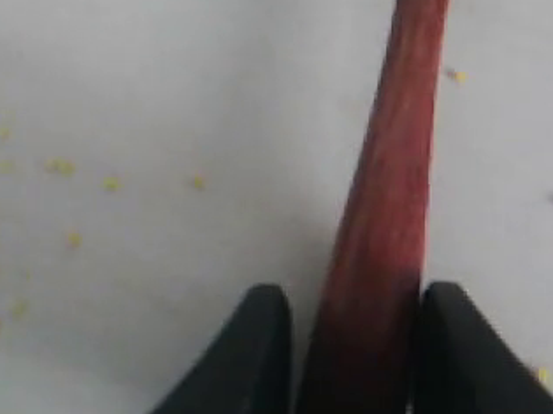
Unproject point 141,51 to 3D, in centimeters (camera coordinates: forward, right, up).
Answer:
(14.0, -2.2, 2.5)

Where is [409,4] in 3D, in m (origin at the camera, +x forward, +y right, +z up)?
(0.124, 0.019, 0.030)

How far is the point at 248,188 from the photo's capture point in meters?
0.137

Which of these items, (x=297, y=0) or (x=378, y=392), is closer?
(x=378, y=392)

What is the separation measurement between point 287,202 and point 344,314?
3.3 cm

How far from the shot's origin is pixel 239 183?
13.7 cm

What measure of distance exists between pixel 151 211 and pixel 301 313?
2.8 cm

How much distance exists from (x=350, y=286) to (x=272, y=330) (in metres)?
0.011

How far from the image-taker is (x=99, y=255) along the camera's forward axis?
13.8 centimetres

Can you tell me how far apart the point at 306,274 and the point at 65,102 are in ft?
0.154

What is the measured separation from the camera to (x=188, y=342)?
0.136 metres

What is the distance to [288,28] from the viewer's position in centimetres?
13.9

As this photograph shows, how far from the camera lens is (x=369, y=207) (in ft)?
0.362

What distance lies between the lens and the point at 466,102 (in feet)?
0.445

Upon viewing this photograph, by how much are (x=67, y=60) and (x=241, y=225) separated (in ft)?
0.127

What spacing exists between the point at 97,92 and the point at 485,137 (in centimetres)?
6.2

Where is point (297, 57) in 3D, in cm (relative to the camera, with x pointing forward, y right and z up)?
(13.8, 0.3, 2.4)

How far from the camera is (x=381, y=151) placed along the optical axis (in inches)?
4.44

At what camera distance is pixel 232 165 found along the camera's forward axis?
138mm
